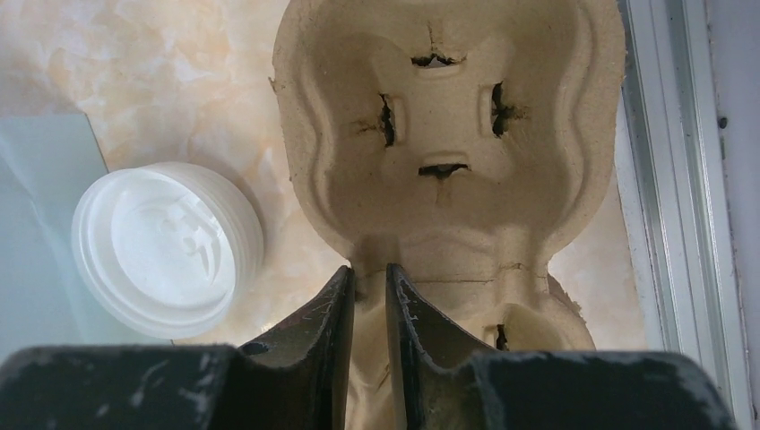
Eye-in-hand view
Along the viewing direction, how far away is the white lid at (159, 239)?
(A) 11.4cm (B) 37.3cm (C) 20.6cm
C

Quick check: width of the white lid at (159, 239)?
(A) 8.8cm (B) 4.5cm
A

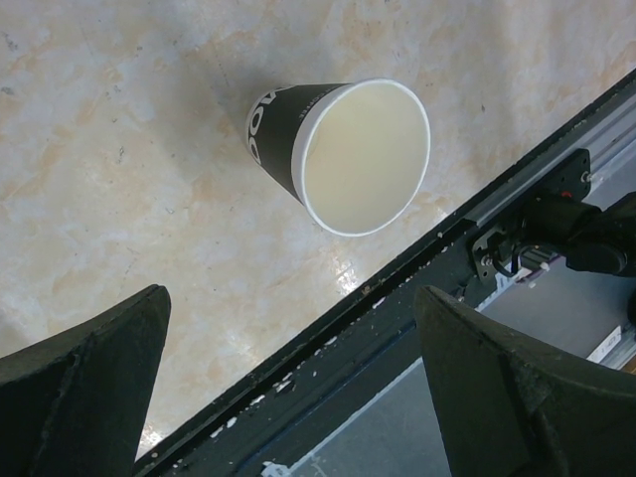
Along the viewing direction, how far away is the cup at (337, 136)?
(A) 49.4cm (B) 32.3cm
B

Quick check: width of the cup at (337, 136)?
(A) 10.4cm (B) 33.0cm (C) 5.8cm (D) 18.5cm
A

